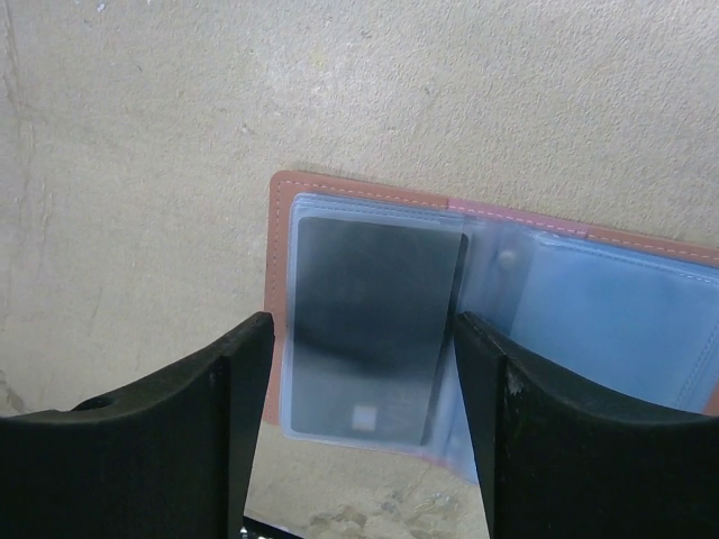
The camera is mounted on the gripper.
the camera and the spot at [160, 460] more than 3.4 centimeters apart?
yes
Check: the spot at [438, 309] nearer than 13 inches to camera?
yes
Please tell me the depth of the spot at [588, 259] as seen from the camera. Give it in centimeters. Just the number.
13.1
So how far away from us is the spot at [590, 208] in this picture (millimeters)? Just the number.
130
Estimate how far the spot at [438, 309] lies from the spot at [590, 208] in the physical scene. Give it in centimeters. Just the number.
5.5
